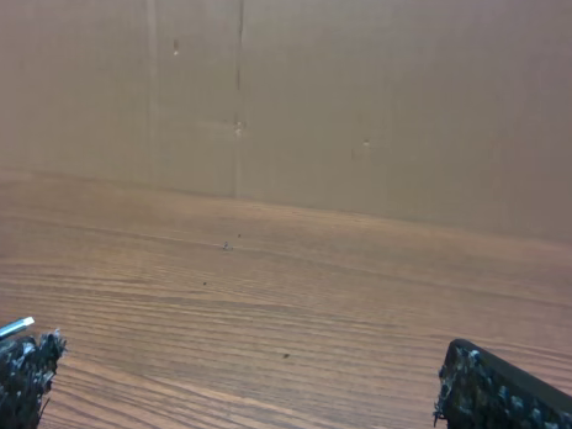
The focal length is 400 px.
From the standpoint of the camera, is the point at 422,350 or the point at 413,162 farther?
the point at 413,162

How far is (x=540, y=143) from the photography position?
556 millimetres

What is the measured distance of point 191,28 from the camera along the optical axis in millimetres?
568

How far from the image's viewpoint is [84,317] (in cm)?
36.7

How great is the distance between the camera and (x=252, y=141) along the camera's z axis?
0.62 metres

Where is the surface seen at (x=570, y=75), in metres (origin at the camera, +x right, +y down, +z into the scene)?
(0.349, -0.171, 0.523)

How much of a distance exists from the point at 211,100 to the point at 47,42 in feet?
0.95

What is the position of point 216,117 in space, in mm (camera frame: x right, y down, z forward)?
(-108, -149, 610)

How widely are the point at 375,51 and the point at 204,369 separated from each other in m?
0.45

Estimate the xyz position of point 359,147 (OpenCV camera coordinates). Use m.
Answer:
(0.105, -0.098, 0.594)

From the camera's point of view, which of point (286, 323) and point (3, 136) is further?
point (3, 136)

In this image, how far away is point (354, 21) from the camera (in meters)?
0.54

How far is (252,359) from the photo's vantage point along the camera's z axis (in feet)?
1.12

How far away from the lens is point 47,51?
61.0 centimetres

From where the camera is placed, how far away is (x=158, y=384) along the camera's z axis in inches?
12.12

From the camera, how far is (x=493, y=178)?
22.87 inches

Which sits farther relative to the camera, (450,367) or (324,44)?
(324,44)

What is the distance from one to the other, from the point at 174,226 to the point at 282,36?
30.4 centimetres

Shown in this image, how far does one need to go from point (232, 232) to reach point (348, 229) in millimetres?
165

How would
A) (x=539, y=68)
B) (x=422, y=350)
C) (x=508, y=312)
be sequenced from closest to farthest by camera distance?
(x=422, y=350), (x=508, y=312), (x=539, y=68)

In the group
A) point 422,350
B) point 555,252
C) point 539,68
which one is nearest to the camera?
point 422,350

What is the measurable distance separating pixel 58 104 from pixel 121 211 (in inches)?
9.37

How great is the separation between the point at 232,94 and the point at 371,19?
216 mm
